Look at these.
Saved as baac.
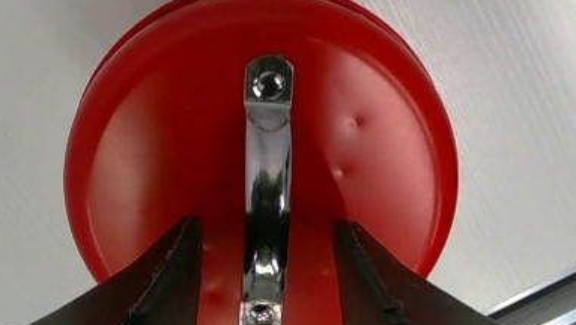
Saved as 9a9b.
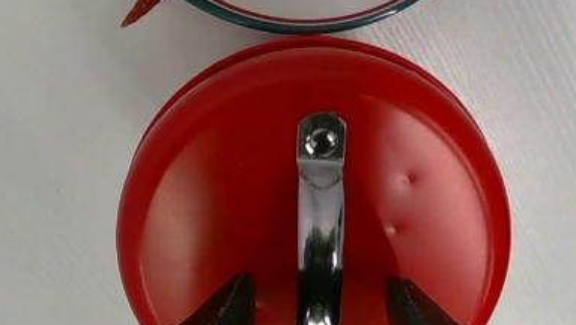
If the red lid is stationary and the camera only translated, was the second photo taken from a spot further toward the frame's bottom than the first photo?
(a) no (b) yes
a

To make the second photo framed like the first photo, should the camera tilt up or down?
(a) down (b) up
a

